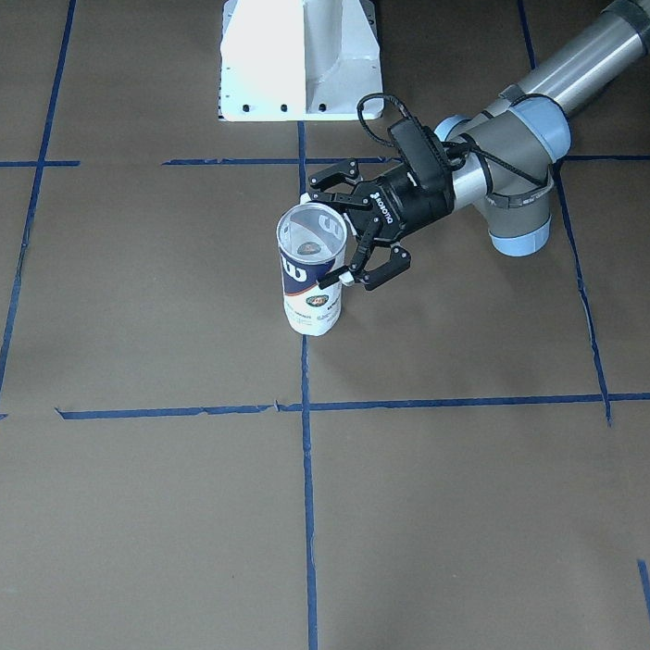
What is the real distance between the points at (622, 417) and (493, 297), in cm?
23.5
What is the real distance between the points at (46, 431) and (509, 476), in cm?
58.9
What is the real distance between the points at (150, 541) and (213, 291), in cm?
33.7
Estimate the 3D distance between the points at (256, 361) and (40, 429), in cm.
28.4
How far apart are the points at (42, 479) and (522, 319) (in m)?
0.662
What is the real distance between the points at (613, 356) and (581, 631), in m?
0.358
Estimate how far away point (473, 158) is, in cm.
68.8
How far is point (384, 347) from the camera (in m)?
0.878
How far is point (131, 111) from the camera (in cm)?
101.8
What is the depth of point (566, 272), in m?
0.934
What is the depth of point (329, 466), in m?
0.806
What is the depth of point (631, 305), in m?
0.922
